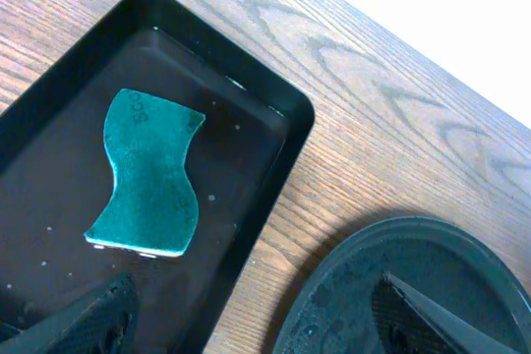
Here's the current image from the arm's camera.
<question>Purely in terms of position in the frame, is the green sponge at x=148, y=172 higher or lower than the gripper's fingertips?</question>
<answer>The green sponge at x=148, y=172 is higher in the frame.</answer>
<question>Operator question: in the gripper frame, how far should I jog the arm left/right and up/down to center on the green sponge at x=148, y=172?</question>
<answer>Go 0.077 meters left and 0.026 meters down.</answer>
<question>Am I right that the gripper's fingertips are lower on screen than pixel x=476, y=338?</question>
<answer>No.</answer>
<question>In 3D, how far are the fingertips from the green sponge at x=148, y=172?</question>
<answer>0.160 meters from the fingertips.</answer>
